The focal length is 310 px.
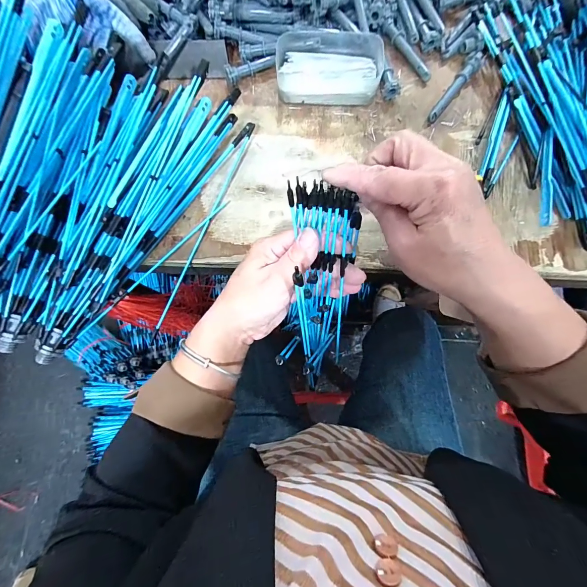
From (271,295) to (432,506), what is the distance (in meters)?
0.17

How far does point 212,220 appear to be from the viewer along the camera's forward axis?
33.9cm

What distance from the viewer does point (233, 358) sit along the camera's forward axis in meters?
0.27

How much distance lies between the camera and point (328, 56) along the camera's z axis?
0.37 meters

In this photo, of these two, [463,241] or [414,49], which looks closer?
[463,241]

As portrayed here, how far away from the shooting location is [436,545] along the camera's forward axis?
0.543 ft

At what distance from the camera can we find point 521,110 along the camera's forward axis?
0.35 meters

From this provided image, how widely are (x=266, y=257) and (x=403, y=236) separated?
0.11 metres

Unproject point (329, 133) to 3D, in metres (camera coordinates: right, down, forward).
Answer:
(0.042, -0.188, 0.360)

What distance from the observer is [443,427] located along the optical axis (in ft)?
1.40

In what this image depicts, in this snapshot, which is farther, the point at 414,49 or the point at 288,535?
the point at 414,49

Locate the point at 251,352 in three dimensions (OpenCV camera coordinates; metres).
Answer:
(-0.059, 0.083, 0.432)

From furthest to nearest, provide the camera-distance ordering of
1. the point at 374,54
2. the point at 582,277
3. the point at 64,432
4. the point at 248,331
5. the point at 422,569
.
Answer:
the point at 64,432
the point at 374,54
the point at 582,277
the point at 248,331
the point at 422,569

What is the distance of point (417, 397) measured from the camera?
1.421 feet

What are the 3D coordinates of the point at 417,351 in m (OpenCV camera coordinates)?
(0.184, 0.086, 0.454)

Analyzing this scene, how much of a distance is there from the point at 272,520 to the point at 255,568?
2.7cm

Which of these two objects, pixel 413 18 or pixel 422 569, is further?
pixel 413 18

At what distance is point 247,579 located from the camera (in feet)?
0.49

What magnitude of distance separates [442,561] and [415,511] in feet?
0.09

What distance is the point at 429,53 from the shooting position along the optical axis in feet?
1.26

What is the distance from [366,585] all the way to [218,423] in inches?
6.19

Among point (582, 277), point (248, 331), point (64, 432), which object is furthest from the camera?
point (64, 432)

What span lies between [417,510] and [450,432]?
0.29 metres
